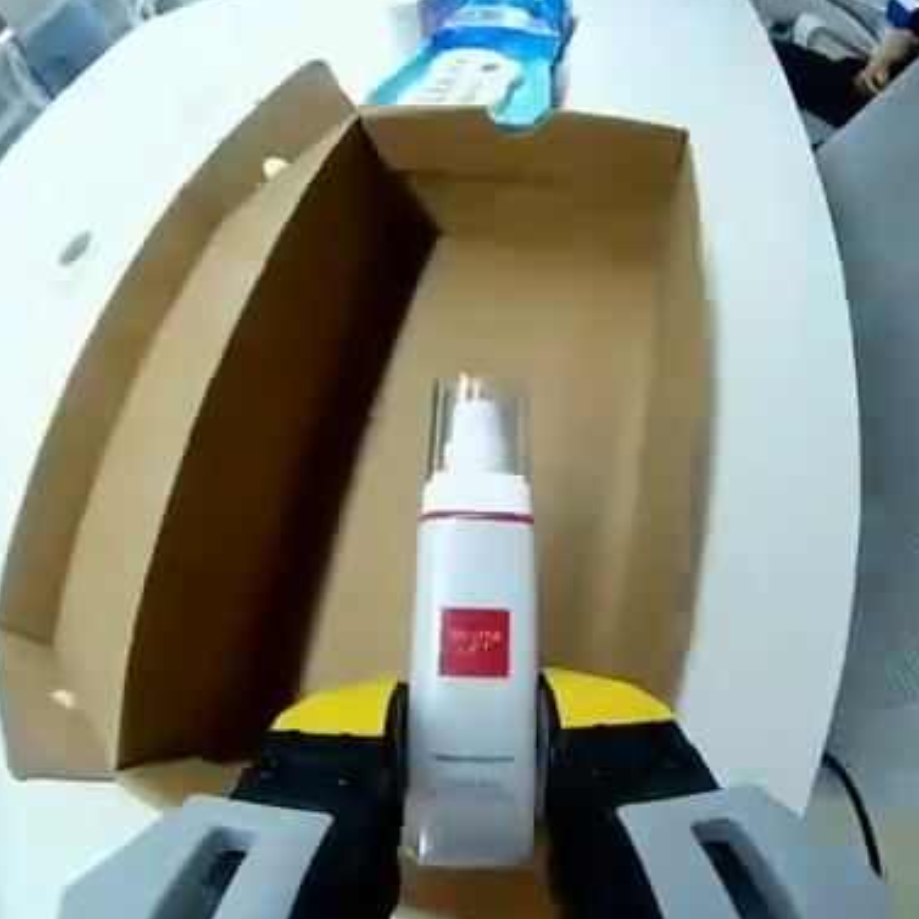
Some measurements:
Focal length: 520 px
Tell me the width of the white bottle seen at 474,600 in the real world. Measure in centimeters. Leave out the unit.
2.6
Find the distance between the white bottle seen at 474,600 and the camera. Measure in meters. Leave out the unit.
0.111
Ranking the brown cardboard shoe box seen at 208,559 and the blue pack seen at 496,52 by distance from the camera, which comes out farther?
blue pack
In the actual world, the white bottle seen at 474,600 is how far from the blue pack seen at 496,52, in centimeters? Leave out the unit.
39.1
